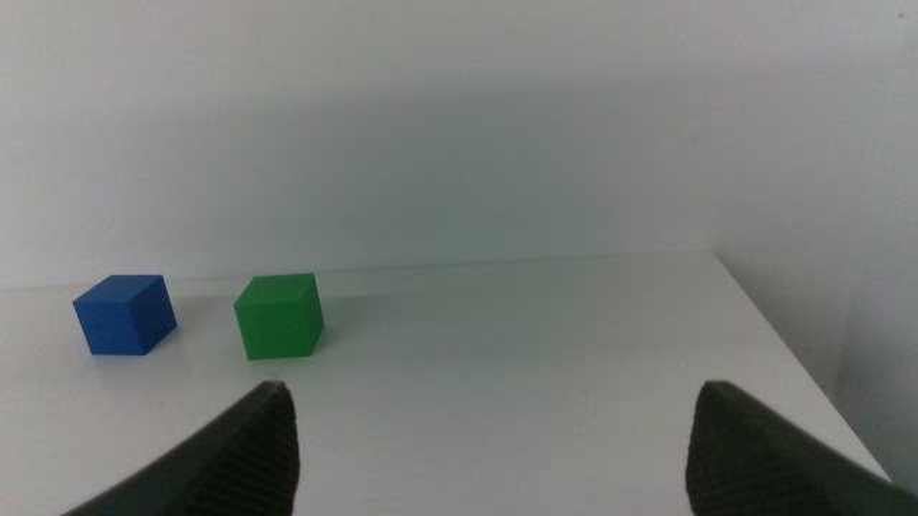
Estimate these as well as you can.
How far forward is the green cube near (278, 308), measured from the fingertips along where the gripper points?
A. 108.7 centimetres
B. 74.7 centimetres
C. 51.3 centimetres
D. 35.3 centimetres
D. 35.3 centimetres

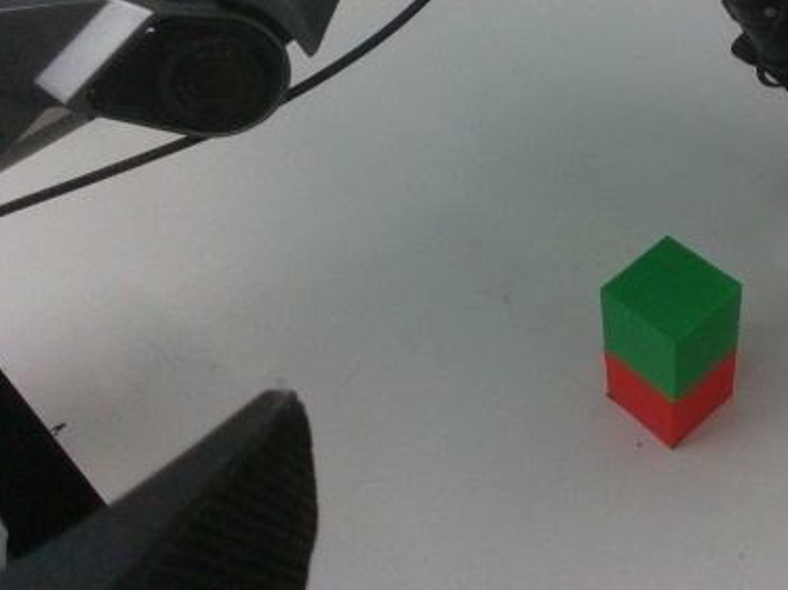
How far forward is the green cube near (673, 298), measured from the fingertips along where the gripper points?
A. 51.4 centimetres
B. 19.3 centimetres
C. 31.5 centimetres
C. 31.5 centimetres

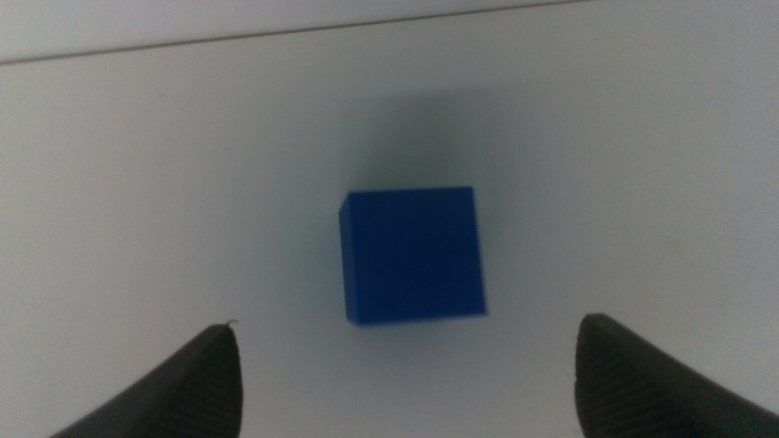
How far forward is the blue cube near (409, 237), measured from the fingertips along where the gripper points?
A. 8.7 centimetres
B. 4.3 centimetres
A. 8.7 centimetres

